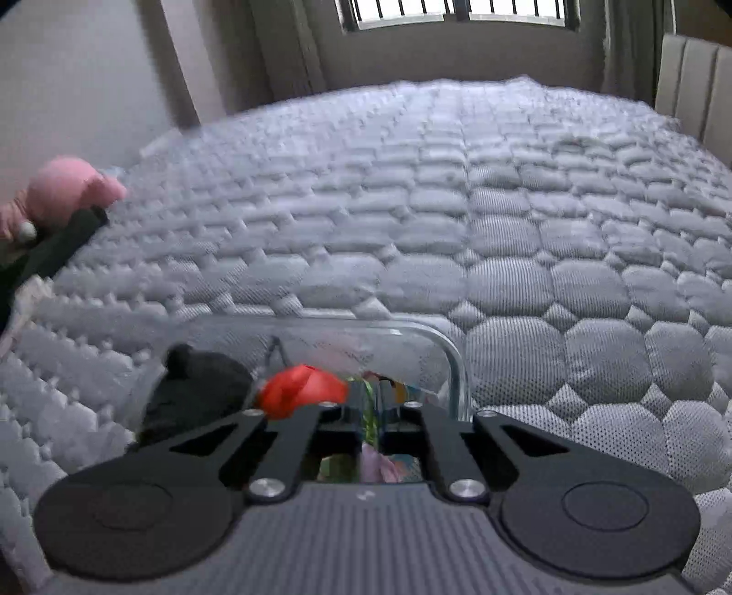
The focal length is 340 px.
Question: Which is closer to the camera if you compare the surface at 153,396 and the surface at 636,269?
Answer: surface at 153,396

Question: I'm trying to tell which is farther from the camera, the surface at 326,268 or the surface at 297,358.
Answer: surface at 326,268

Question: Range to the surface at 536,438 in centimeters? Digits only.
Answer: 7.1

